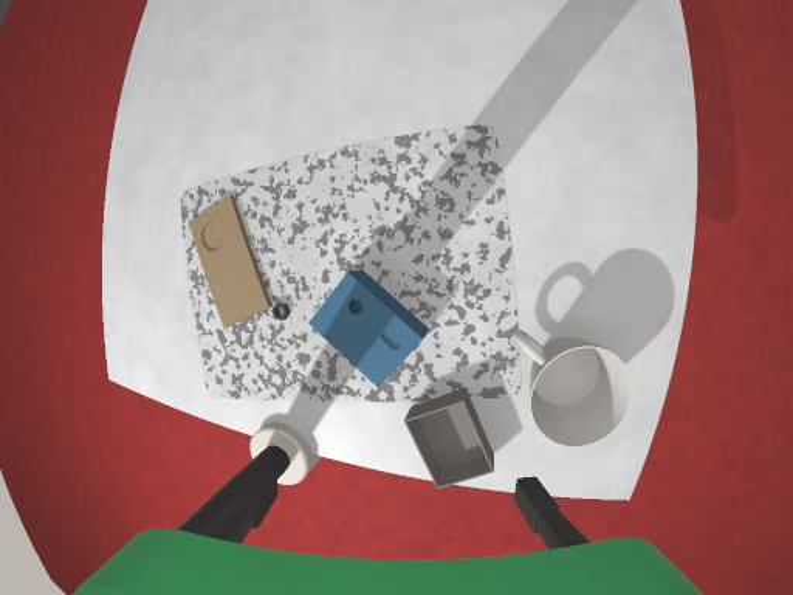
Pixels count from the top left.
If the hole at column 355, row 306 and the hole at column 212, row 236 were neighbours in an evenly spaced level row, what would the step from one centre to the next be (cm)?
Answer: 22.7
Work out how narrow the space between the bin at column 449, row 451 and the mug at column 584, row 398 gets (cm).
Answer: 6.5
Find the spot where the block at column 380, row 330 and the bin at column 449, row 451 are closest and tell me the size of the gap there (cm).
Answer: 4.6
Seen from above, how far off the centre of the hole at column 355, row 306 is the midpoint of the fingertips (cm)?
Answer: 10.4
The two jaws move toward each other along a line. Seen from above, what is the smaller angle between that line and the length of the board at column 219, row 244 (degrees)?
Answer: 67
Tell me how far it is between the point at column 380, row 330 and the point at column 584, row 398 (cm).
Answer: 23.9
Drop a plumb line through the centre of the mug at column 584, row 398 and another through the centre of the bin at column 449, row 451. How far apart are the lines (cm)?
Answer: 14.6
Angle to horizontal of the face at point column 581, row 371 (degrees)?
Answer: 0
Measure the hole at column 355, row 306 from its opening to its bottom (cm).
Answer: 2.2
